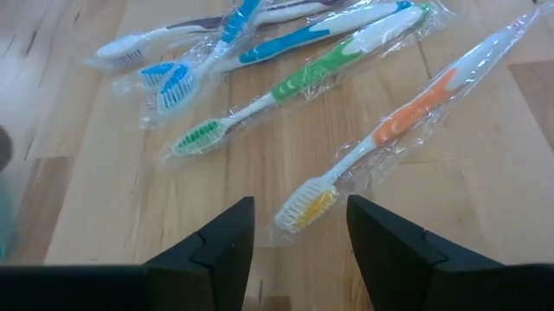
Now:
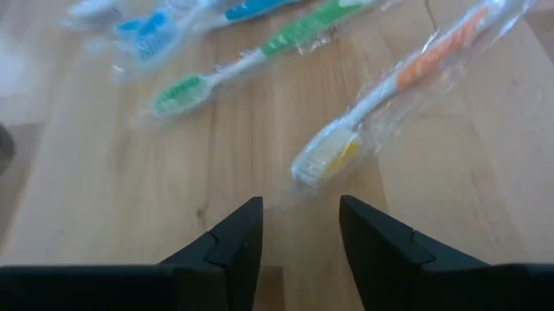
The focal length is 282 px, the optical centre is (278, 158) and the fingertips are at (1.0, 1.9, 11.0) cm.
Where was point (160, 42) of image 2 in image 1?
[181, 93]
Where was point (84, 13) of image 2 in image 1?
[107, 55]
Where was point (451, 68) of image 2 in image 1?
[428, 122]
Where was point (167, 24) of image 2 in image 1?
[186, 76]
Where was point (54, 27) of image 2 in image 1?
[82, 64]
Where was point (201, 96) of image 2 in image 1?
[217, 138]
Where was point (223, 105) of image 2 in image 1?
[237, 146]
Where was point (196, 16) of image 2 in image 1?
[212, 64]
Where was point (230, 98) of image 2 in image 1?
[243, 139]
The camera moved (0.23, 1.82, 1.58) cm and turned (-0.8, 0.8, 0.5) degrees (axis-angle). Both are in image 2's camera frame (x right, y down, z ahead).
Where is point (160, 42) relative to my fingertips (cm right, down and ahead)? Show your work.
Same point in image 1: (181, 93)
Lens distortion: small
With the camera's turn undone = (181, 93) rotated by (0.8, -0.8, -0.5) degrees = (176, 89)
Disparity in y = 89 − 42 = 47 px
Pixels from centre = 89 − 158 = -69 px
Depth = (focal length × move down − pixels from centre × move ahead) ÷ disparity = (282 × 1.82 − (-69) × 1.58) ÷ 47 = (513.24 − (-109.02)) ÷ 47 = 622.26 ÷ 47 = 13.2 cm
Right of the camera = (x − centre x) × depth ÷ focal length = (160 − 278) × 13.2 ÷ 282 = -5.5 cm
Down from the camera = (y − centre y) × depth ÷ focal length = (42 − 158) × 13.2 ÷ 282 = -5.4 cm
From the fingertips = (right, down, depth) − fingertips = (-5.5, -5.4, 13.2) − (1.0, 1.9, 11.0) = (-6.5, -7.3, 2.2) cm
Between the fingers? no
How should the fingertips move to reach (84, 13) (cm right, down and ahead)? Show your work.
Same point in image 1: (107, 55)
Lens distortion: small
With the camera's turn undone = (107, 55) rotated by (0.8, -0.8, -0.5) degrees = (100, 51)
Disparity in y = 51 − 13 = 38 px
Pixels from centre = 51 − 158 = -107 px
Depth = (focal length × move down − pixels from centre × move ahead) ÷ disparity = (282 × 1.82 − (-107) × 1.58) ÷ 38 = (513.24 − (-169.06)) ÷ 38 = 682.3 ÷ 38 = 18.0 cm
Right of the camera ≈ -12.7 cm
Down from the camera ≈ -9.5 cm
From the fingertips = (right, down, depth) − fingertips = (-12.7, -9.5, 18.0) − (1.0, 1.9, 11.0) = (-13.7, -11.4, 7.0) cm
Between the fingers? no
